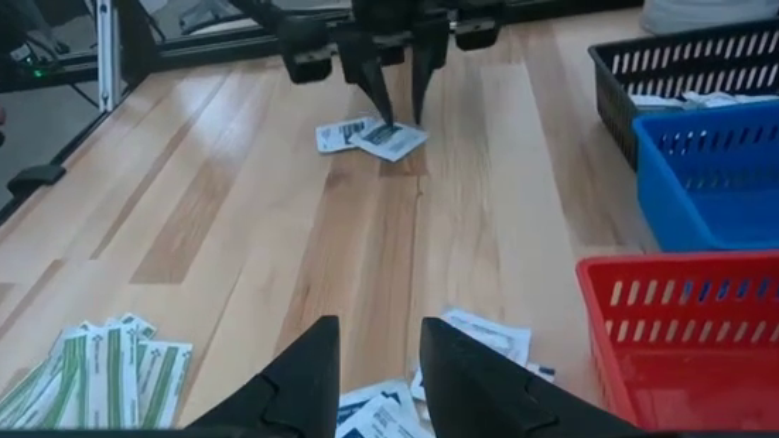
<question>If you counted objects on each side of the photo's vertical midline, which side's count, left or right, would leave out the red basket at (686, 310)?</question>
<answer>Left</answer>
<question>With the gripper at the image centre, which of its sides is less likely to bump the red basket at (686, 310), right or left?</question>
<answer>Left</answer>
